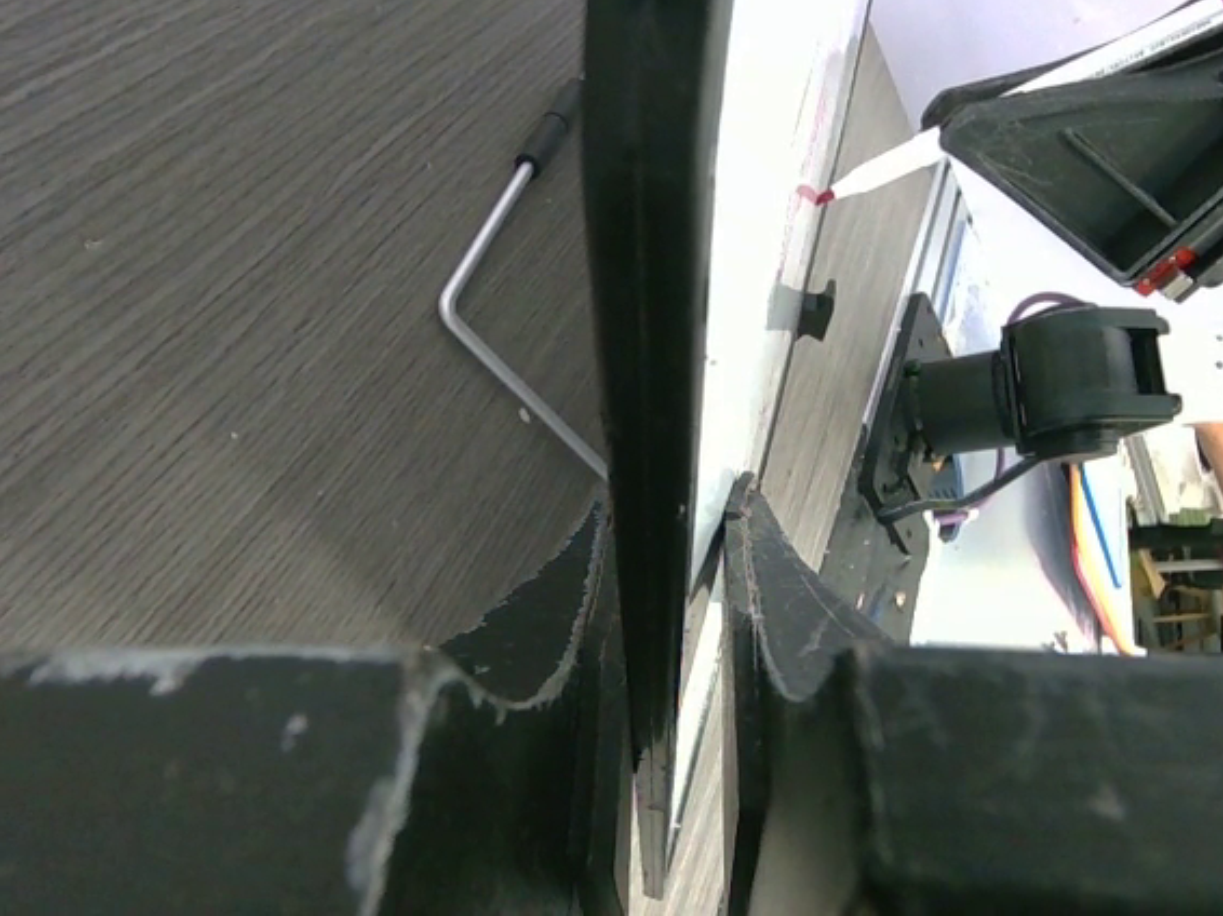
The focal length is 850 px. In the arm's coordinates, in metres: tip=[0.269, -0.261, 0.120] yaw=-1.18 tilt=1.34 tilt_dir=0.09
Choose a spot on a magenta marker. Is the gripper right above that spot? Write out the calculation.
Magenta marker: pixel (1105, 63)
Going straight down, the gripper lands at: (327, 558)
Offset right in the image ≈ 0.121 m
Offset up in the image ≈ 0.142 m
Image right, in the arm's axes = (cos(yaw), sin(yaw)) = (cos(-1.18), sin(-1.18)) = (0.381, -0.925)
Image up, in the arm's axes = (-sin(yaw), cos(yaw)) = (0.925, 0.381)
Move = offset right * image right + offset up * image up = 0.121 * (0.381, -0.925) + 0.142 * (0.925, 0.381) = (0.177, -0.058) m
Goal = tip + move = (0.269, -0.261) + (0.177, -0.058) = (0.446, -0.319) m
Distance to move = sqrt(0.177^2 + (-0.058)^2) = 0.186 m
Lined up (within 0.02 m)? 0.186 >= 0.02, so no
